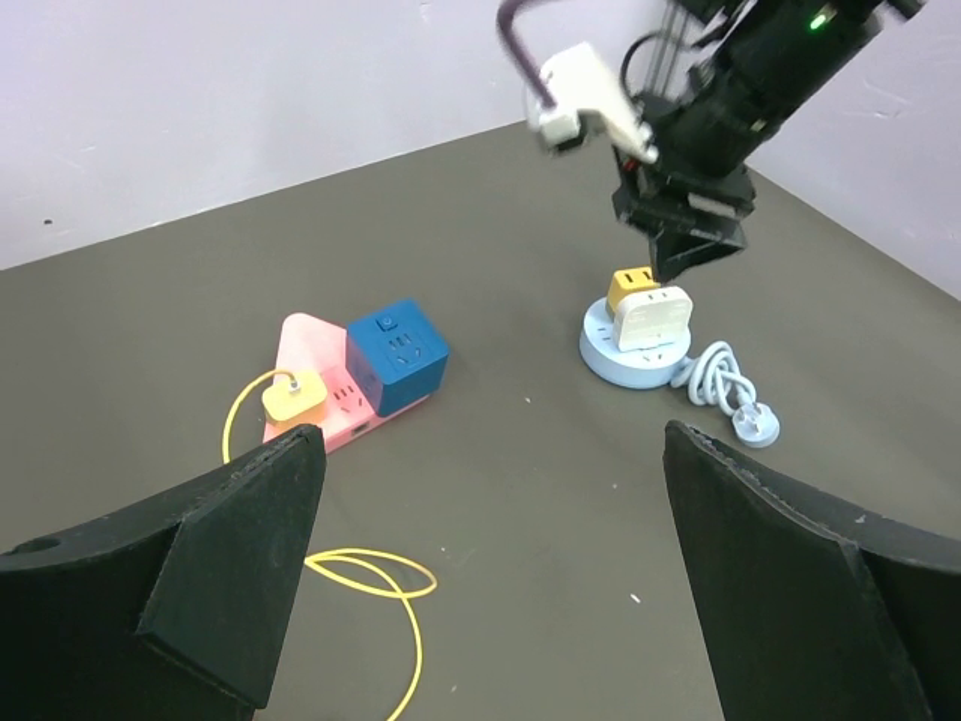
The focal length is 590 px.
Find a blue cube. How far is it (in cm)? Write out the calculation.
Location: (398, 353)
Edges: (373, 313), (418, 398)
Span in the image = √((418 - 373)² + (398 - 313)²) = 96 px
Real span ≈ 7.5 cm
Distance = focal length · real span / span in the image = 590 · 7.5 / 96 = 46.1 cm
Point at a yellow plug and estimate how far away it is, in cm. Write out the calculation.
Location: (289, 398)
Edges: (264, 409), (322, 381)
Span in the image = √((322 - 264)² + (409 - 381)²) = 64 px
Real span ≈ 4.4 cm
Distance = focal length · real span / span in the image = 590 · 4.4 / 64 = 40.6 cm
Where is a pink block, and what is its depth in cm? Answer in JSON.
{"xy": [311, 341], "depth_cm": 48.7}
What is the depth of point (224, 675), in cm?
9.6
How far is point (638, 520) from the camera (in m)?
0.460
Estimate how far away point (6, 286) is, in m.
0.560
